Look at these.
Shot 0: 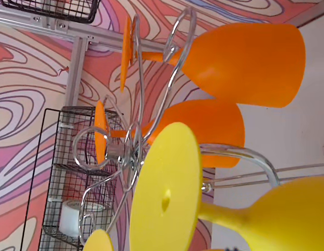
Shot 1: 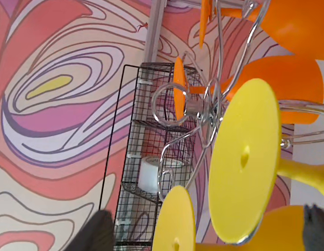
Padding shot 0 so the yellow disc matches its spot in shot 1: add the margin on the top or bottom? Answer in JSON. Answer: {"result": "bottom"}
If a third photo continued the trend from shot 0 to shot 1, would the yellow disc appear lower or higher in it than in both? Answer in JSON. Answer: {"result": "higher"}
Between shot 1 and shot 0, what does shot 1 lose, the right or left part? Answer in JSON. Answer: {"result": "right"}
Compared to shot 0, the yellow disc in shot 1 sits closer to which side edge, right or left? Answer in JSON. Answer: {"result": "right"}
